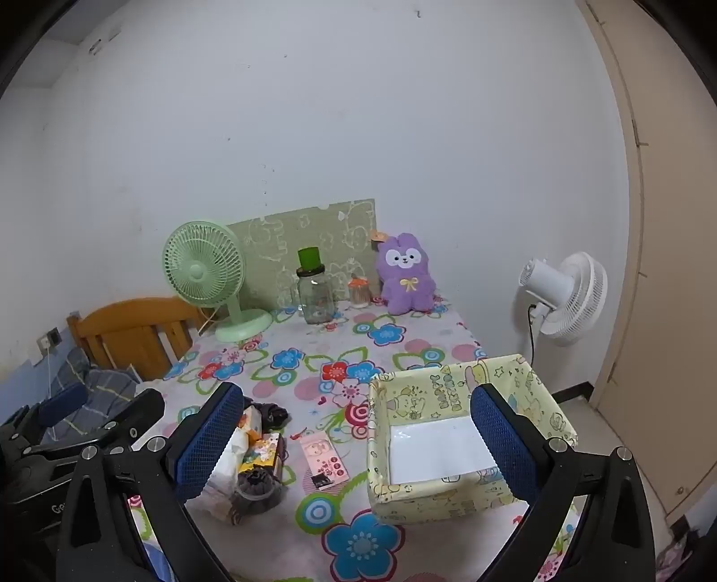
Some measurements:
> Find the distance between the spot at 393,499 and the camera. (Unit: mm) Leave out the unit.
173
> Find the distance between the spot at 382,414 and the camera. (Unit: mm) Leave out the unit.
298
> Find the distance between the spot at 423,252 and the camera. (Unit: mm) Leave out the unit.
706
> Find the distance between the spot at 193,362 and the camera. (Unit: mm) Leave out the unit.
583
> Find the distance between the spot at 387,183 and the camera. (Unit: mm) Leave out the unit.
693
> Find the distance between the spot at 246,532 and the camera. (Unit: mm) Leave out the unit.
215
